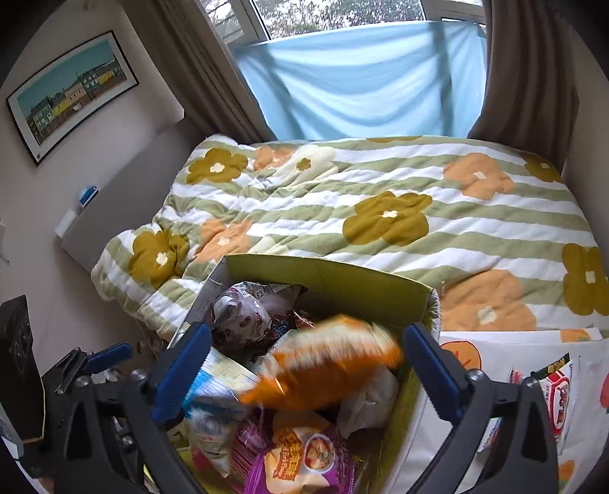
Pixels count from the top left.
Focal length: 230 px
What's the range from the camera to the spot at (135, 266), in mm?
706 mm or so.
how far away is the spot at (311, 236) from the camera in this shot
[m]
About 0.69 m from the camera.
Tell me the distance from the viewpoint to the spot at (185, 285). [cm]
About 73 cm.
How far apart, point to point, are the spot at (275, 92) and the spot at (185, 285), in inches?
Around 46 in, point to point.
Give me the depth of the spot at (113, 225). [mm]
Roughly 818 mm.
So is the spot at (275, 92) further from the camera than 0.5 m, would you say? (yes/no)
yes
